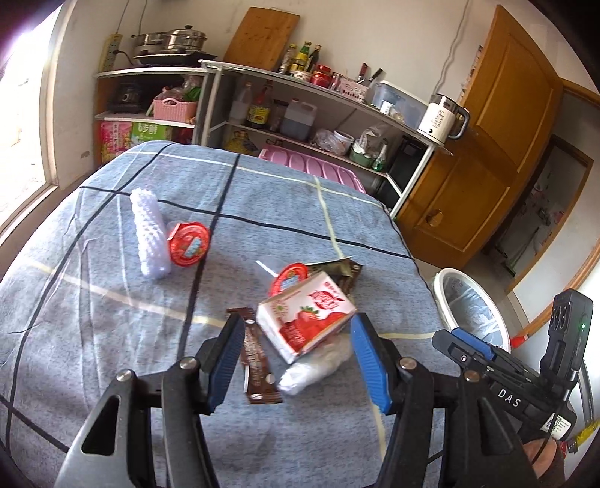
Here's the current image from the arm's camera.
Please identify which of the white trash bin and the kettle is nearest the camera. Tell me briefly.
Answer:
It's the white trash bin.
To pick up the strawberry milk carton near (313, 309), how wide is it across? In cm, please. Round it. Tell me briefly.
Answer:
I'd estimate 5 centimetres.
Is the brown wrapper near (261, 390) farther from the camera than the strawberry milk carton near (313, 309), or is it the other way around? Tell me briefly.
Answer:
The strawberry milk carton lies farther out.
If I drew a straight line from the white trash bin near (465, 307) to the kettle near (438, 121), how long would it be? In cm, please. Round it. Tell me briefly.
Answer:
roughly 81 centimetres
